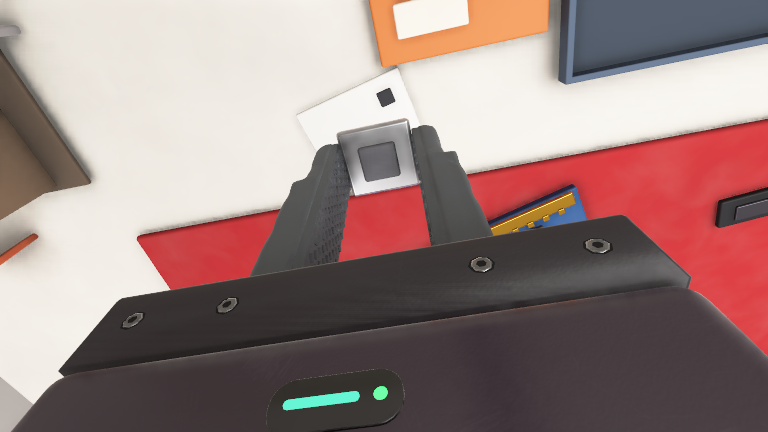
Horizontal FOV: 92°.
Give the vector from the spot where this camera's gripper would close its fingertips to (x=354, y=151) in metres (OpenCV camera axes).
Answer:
(-0.012, -0.002, -0.006)

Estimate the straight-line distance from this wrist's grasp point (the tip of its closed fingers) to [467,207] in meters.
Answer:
0.086

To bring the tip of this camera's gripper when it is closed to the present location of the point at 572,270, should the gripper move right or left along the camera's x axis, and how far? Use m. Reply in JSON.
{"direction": "right", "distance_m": 0.034}

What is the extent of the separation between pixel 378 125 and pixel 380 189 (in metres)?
0.033

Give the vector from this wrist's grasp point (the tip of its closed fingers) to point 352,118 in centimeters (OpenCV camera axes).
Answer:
(-2.3, -5.0, 11.7)

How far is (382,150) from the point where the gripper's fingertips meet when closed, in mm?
10

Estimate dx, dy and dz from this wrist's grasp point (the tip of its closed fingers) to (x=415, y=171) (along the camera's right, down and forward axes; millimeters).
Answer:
(18, 7, 0)

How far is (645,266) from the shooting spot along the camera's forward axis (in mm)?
60

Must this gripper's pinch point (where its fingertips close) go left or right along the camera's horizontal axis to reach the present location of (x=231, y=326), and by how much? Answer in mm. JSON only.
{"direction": "left", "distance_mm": 26}

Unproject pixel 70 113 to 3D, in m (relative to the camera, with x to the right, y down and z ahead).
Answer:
(-0.254, -0.083, 0.301)

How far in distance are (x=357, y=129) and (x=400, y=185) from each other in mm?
35

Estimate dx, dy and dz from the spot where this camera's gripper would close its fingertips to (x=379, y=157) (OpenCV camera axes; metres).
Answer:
(0.000, 0.001, -0.008)

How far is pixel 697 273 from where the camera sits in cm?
38.0

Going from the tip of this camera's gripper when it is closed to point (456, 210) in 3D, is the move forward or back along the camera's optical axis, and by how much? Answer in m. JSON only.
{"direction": "back", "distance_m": 0.078}

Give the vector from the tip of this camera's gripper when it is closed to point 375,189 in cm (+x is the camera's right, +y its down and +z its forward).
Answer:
(-0.2, 1.5, 0.5)

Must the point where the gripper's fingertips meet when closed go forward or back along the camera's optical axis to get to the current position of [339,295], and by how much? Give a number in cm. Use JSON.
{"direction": "back", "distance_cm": 11.4}

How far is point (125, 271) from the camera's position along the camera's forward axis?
0.387m

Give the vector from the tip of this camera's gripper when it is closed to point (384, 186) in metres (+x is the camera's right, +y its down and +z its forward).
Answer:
(0.002, 0.014, 0.004)

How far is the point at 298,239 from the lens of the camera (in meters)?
0.110

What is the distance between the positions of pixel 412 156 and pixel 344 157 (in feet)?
0.108
